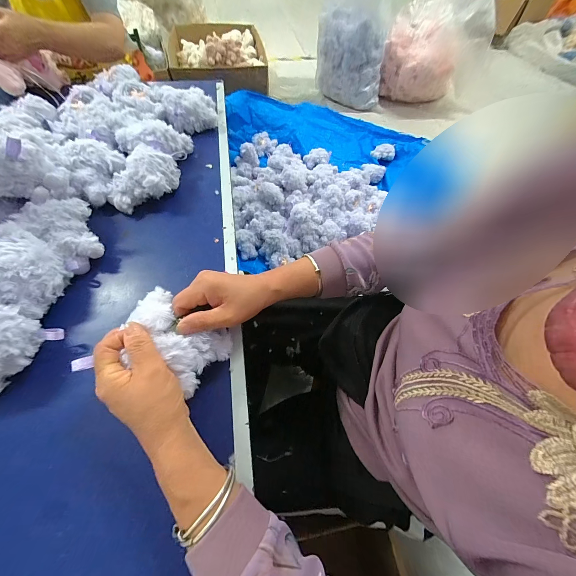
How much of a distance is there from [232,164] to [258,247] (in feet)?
1.585

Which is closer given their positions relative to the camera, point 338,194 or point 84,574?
point 84,574

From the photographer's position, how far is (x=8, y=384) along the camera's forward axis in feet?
1.066

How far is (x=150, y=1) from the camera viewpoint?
1.372m

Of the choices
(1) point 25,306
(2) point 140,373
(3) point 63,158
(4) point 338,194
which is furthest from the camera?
(4) point 338,194

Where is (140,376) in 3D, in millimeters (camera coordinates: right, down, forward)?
(-142, 84, 252)

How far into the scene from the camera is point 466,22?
4.552 ft

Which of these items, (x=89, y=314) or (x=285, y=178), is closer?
(x=89, y=314)

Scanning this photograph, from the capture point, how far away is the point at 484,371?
20.8 cm

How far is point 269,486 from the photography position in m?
0.451

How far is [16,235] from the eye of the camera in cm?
34.8

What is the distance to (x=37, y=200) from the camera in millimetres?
387

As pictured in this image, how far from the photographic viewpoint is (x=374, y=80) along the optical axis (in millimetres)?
1589

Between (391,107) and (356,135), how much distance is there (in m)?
0.398

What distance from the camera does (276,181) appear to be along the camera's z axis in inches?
45.05

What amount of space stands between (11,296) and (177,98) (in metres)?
0.478

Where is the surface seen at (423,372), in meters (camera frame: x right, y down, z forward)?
(0.136, 0.085, 0.262)

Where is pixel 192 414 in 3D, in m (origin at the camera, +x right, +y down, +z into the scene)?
(-0.115, 0.153, 0.317)

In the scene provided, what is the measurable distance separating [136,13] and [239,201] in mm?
1073

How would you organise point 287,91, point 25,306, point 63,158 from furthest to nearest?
point 287,91
point 63,158
point 25,306

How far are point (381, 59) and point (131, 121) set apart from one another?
163.3 cm

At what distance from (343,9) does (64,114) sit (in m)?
1.526

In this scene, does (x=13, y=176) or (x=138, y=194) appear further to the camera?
(x=138, y=194)
